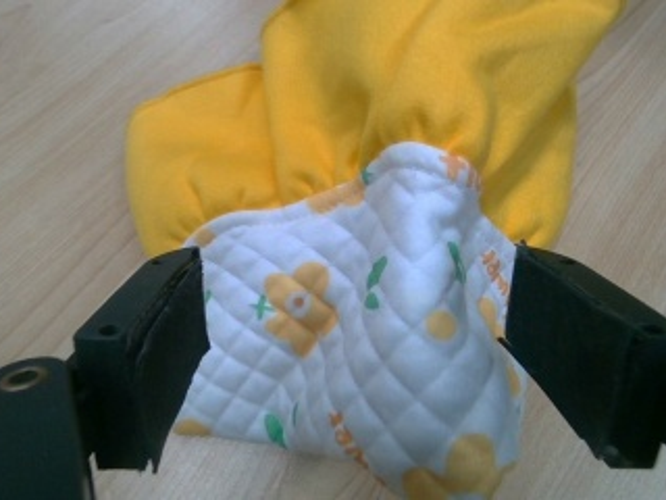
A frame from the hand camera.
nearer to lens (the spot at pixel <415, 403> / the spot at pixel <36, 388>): spot at pixel <36, 388>
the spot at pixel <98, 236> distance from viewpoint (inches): 7.7
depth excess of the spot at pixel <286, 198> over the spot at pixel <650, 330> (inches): 4.3
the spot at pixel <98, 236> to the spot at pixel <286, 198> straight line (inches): 3.5
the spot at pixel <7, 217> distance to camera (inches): 7.9
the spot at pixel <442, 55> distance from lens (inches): 5.7
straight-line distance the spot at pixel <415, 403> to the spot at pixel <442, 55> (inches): 4.2
